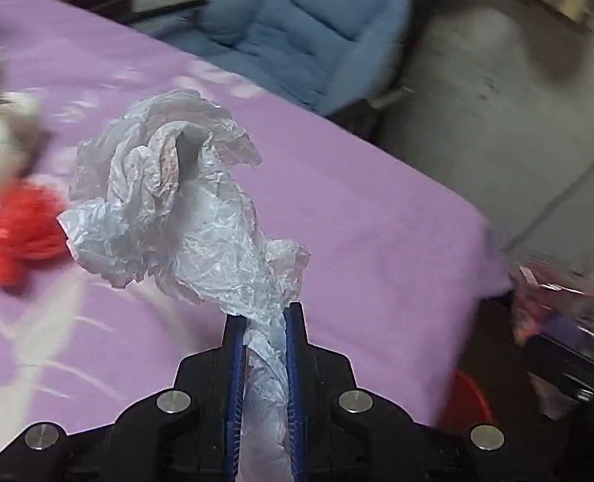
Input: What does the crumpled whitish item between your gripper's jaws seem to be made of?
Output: Thin plastic film
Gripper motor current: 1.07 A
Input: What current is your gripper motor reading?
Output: 1.07 A
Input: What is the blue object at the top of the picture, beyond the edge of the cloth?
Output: It looks like a blue padded chair.
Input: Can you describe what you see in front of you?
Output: My gripper is holding up a crumpled, whitish piece of thin material above a surface covered with a purple cloth that has pale patterns. A bright red, bunched-up item lies at the left, and a blue padded chair stands beyond the cloth. A grey floor is visible at the right, with a clear bag-like item near the edge.
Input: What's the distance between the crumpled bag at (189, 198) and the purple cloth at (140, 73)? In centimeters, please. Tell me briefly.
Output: Roughly 28.2cm in a straight line.
